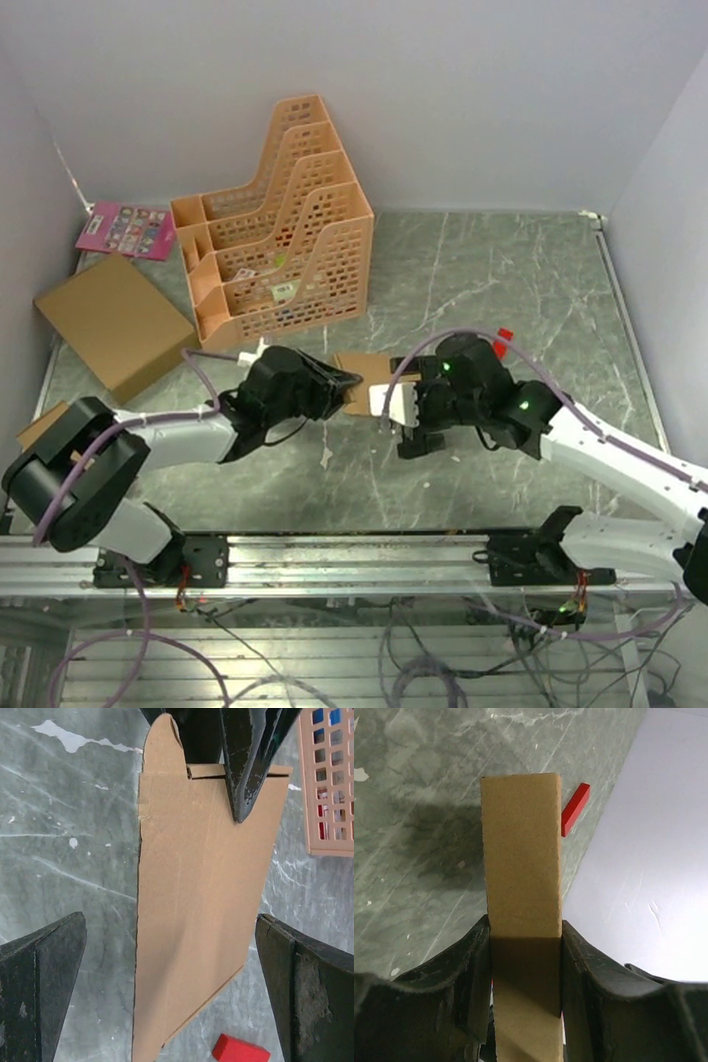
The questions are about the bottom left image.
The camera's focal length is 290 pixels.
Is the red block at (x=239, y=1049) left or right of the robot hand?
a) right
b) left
a) right

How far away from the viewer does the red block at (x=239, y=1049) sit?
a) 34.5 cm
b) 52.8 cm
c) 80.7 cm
a) 34.5 cm

